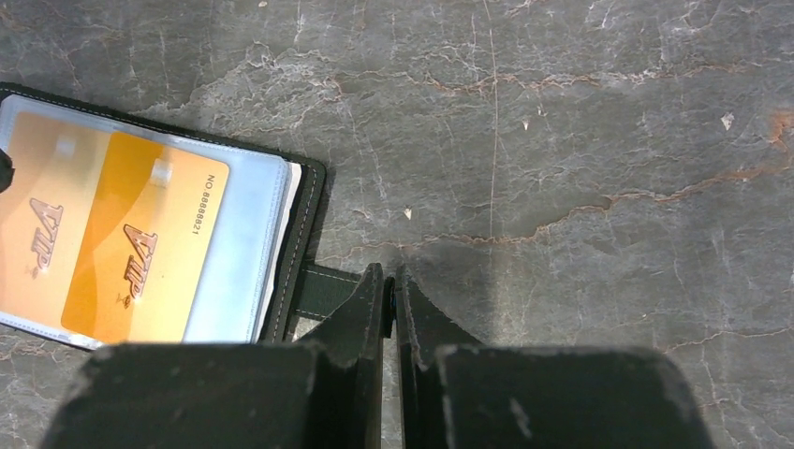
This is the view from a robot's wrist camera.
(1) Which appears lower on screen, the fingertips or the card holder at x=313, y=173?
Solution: the fingertips
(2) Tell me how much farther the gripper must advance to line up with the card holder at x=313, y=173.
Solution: 3.8 cm
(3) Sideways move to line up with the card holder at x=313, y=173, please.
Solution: 3.2 cm left
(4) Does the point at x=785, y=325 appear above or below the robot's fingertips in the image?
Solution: below
